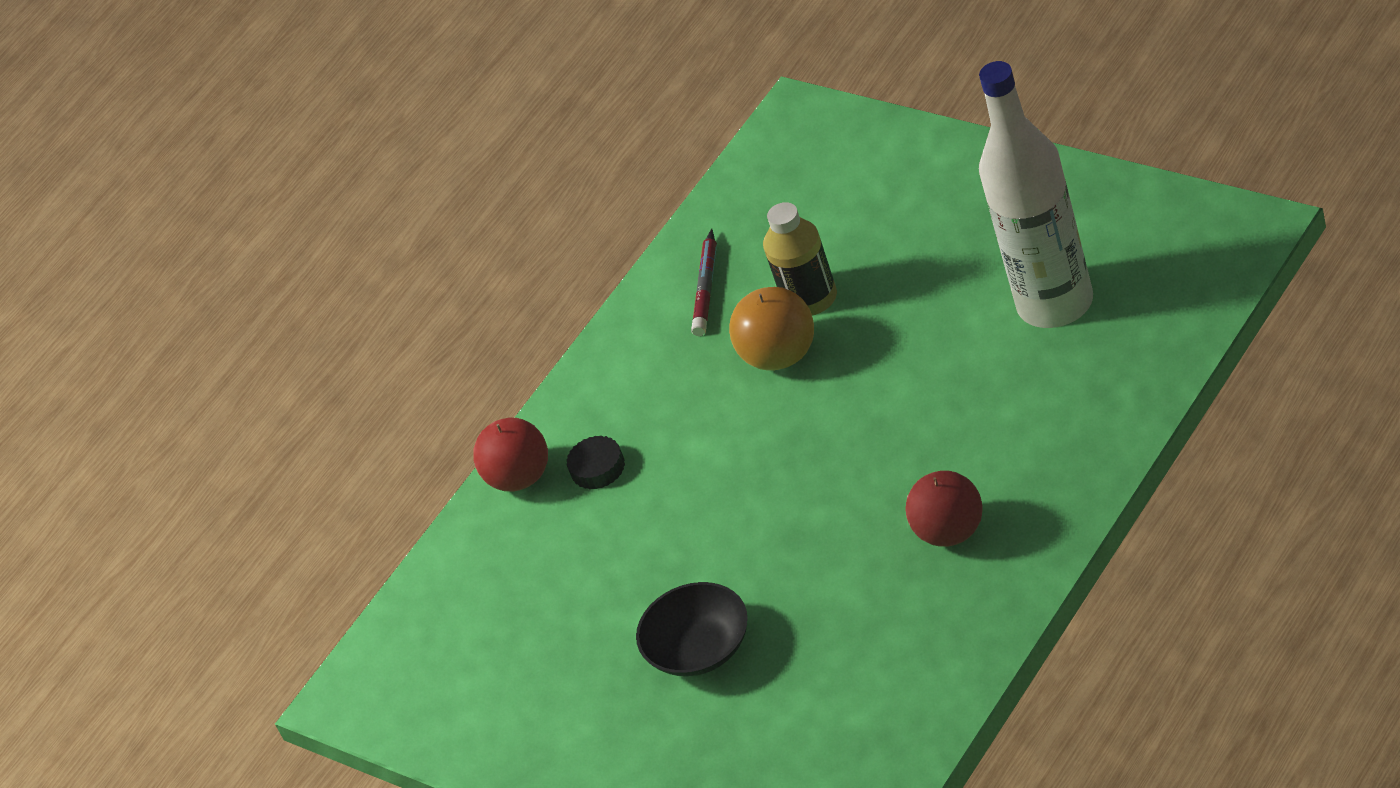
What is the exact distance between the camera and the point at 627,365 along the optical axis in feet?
11.399

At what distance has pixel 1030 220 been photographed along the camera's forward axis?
10.687 ft

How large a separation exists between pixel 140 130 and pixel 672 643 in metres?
2.270

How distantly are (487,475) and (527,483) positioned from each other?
0.039 metres

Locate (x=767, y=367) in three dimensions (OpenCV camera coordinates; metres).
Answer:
(0.066, -0.026, 3.388)

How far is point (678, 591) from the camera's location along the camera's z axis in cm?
321.5

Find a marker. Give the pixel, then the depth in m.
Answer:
[704,285], 3.503 m

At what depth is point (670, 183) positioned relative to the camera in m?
4.850

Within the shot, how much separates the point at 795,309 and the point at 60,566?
1611 mm

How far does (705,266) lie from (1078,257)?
16.02 inches

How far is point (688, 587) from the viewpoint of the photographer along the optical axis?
3214mm

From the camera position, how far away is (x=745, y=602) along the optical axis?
3224mm

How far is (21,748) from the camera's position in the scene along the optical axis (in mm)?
4436

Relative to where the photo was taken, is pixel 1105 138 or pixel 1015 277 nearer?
pixel 1015 277

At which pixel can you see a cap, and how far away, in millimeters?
(595, 462), 3370 millimeters

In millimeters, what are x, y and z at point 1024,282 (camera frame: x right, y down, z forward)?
(309, -106, 3324)

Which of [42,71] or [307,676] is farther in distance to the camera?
[42,71]

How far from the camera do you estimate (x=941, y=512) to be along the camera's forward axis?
124.49 inches

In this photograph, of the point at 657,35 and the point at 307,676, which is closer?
the point at 307,676
